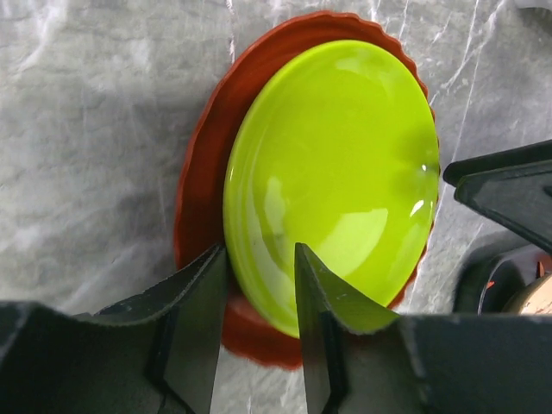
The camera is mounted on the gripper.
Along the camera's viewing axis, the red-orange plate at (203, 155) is 13 centimetres out.
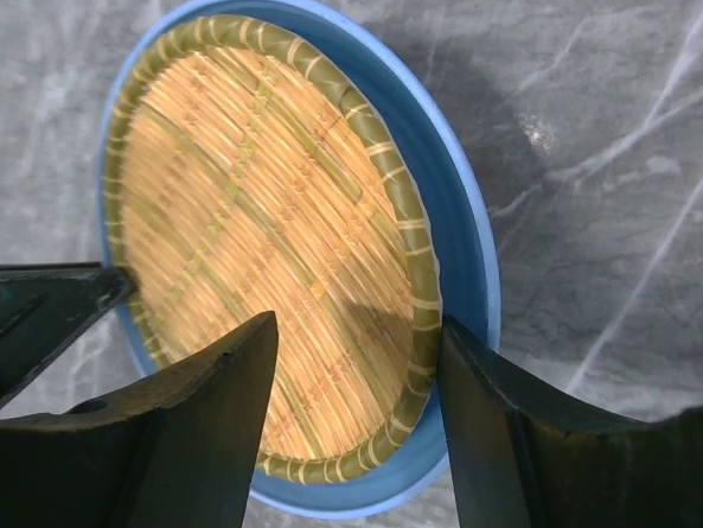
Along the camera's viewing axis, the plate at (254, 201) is 18 centimetres out.
